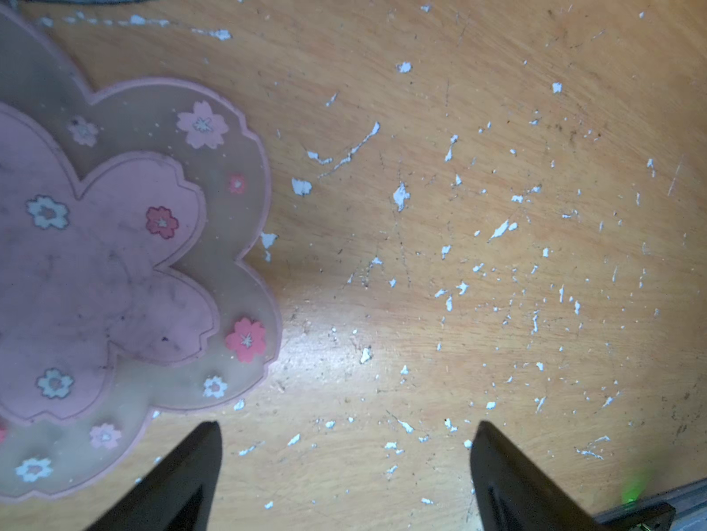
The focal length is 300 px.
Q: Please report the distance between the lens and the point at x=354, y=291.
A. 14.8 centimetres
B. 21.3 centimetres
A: A
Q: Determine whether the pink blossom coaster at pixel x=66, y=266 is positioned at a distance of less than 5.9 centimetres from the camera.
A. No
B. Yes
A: A
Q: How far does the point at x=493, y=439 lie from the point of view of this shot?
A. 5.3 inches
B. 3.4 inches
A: B
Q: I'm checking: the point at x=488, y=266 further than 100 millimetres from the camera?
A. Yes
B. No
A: A
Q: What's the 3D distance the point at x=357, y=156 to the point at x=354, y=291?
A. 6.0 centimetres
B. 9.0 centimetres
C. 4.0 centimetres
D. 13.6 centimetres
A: A
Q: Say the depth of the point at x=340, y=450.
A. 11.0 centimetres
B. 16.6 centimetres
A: B
